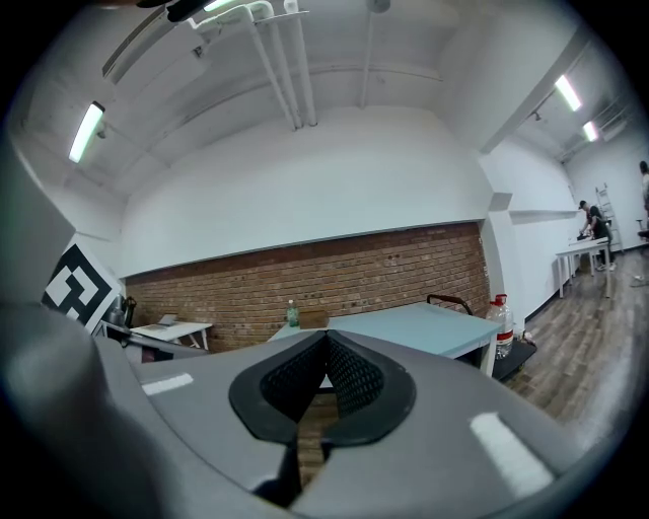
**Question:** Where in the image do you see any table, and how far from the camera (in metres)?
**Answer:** x=416, y=330, 0.67 m

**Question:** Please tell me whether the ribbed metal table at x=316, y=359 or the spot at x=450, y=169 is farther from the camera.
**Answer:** No ribbed metal table visible

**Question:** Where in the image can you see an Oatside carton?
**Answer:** Not visible

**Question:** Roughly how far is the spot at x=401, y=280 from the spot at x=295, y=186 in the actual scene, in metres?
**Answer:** 1.24 m

